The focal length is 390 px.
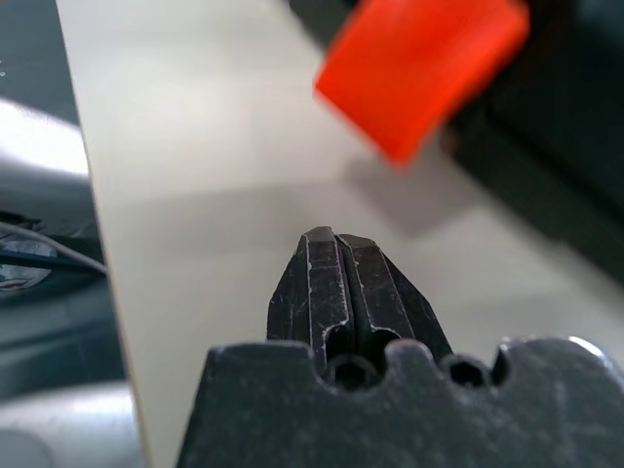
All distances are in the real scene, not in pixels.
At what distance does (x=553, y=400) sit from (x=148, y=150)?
135 mm

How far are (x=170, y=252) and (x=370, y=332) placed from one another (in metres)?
0.081

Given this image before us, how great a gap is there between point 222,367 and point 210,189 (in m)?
0.088

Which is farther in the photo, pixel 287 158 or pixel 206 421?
pixel 287 158

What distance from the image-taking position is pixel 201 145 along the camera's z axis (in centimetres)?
13.8

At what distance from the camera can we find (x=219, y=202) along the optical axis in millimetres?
129

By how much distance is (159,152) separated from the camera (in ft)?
0.450

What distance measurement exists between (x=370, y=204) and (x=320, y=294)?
0.207 ft

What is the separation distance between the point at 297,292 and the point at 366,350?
1.6cm

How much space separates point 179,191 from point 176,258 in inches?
0.97

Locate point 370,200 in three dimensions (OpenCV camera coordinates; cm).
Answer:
(2.0, -1.1, 12.5)

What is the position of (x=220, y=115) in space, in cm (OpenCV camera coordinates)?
(-3.2, -4.4, 14.3)

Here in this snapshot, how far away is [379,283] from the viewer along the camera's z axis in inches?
2.80

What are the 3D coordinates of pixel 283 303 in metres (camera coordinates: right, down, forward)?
(-0.004, 0.013, 0.071)

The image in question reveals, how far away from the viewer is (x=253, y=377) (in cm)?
5.0

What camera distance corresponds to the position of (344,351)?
6.4cm

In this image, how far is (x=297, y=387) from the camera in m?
0.049

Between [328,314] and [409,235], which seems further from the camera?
[409,235]

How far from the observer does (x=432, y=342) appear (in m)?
0.062

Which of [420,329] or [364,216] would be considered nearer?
[420,329]

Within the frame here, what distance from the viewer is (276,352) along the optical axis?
0.179 feet
